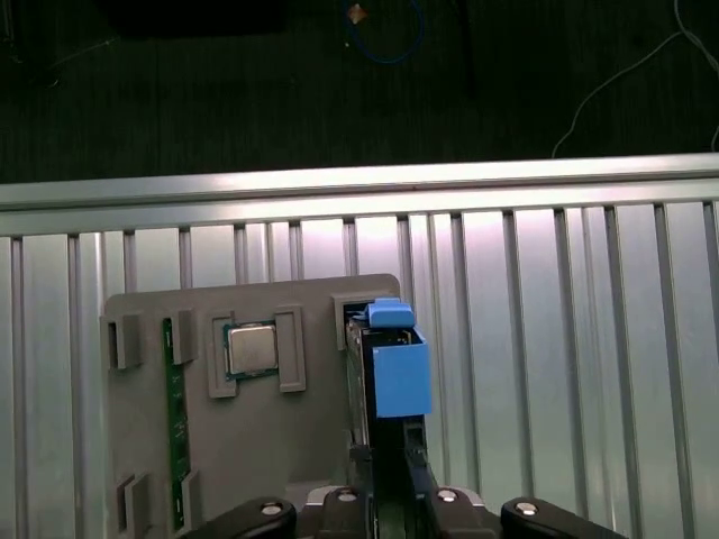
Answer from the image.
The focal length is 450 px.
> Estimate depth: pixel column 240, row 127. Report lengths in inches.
About 44.9 inches.
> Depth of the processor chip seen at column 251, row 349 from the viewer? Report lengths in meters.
0.297 meters or so.
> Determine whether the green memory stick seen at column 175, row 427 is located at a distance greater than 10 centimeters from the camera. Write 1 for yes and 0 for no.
1
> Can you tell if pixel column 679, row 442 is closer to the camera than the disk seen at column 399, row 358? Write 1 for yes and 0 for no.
0
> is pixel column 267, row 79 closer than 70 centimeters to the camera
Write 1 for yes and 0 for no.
0
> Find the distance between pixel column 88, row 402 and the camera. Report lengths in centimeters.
About 30.6 centimeters.
